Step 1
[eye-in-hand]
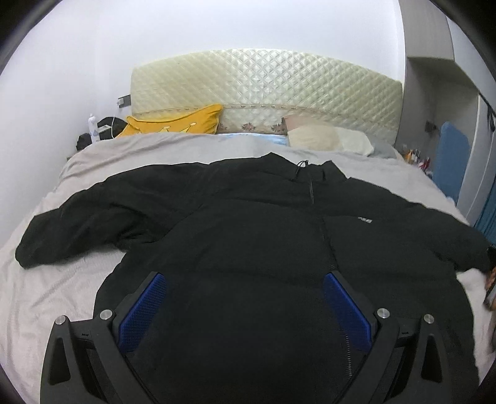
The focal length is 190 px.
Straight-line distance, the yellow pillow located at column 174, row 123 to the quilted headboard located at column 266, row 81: 54.7 cm.
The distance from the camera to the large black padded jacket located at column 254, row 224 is 27.4 cm.
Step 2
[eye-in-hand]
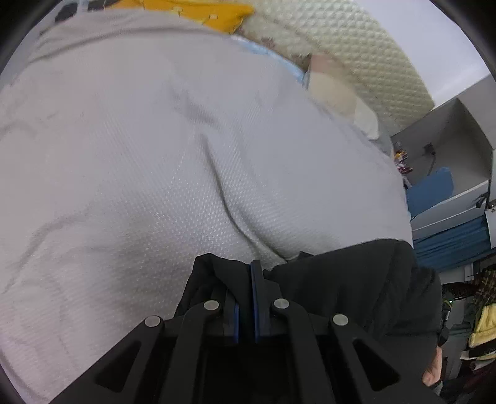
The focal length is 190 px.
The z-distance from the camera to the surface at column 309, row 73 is 59.8 cm.
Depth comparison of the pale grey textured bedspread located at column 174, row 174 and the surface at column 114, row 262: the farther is the pale grey textured bedspread located at column 174, row 174.
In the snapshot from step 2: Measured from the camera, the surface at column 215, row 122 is 30.0 cm away.
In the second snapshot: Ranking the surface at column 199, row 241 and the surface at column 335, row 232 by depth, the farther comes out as the surface at column 335, row 232.
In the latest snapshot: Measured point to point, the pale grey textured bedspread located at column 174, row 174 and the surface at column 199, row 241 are 10.0 cm apart.
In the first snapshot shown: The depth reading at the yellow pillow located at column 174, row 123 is 85.8 cm.
